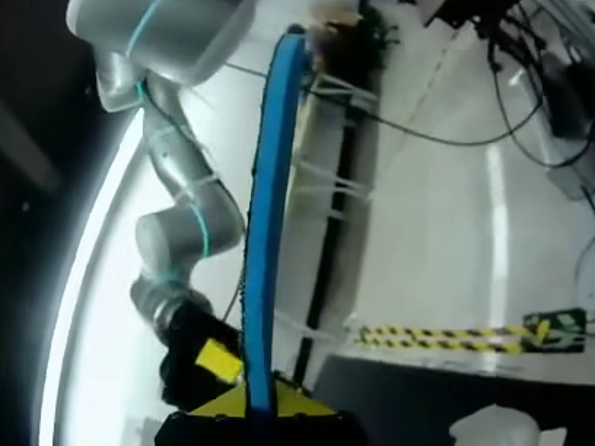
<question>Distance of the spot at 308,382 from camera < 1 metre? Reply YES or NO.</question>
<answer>NO</answer>
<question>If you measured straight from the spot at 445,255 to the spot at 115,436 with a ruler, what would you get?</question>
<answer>about 3.38 metres</answer>
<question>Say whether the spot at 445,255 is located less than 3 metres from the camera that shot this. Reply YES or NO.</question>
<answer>YES</answer>
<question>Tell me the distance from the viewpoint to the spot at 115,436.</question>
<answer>about 2.18 metres</answer>
